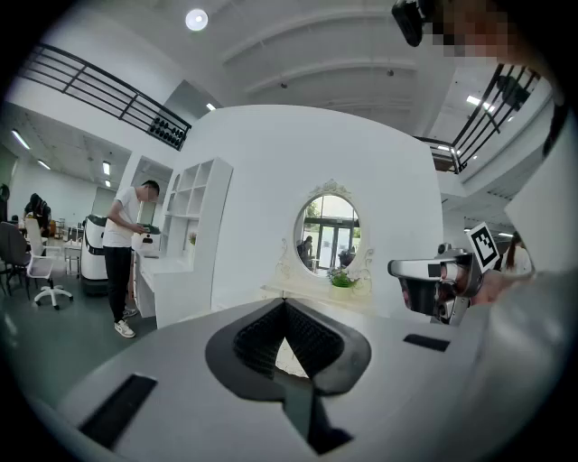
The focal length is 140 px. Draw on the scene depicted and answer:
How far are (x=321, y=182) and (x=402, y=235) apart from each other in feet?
2.156

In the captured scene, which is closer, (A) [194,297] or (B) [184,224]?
(A) [194,297]

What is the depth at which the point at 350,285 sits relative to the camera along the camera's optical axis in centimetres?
73.3

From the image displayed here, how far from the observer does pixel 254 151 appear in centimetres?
133.0

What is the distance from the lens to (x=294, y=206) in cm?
104.0

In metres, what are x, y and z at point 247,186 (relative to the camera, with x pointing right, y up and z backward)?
(-0.406, 0.449, -1.288)

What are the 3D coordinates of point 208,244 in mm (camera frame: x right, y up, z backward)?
(-795, -136, -1246)

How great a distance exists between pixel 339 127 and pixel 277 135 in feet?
2.003

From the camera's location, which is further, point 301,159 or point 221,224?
point 221,224

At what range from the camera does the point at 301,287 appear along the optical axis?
91.0cm

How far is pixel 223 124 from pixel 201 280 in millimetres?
2319

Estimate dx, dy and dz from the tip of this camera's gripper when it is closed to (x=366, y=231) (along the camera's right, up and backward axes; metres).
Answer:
(0.490, 0.053, -0.688)

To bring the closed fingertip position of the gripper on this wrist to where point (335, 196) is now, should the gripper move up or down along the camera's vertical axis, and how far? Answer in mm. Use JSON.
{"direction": "up", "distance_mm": 307}

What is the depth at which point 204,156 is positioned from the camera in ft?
5.748

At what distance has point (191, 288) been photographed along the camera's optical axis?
3.530 ft

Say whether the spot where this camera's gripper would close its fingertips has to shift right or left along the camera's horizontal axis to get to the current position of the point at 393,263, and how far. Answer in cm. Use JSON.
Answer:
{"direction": "right", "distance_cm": 15.6}

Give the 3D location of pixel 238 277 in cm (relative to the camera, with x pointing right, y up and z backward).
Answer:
(-44.9, -42.4, -117.6)

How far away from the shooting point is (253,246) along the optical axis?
3.789 feet

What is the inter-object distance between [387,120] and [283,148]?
998 millimetres

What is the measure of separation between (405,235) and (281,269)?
87.2 centimetres

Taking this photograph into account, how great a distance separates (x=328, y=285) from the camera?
84.1 cm

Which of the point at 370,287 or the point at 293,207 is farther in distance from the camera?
the point at 293,207

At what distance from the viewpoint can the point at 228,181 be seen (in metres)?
1.406

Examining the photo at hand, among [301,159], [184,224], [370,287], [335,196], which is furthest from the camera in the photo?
[184,224]

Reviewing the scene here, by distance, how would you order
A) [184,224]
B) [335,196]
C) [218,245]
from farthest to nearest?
[184,224] > [218,245] > [335,196]

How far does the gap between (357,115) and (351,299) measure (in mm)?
1528

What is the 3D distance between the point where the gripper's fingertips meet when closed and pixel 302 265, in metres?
0.843
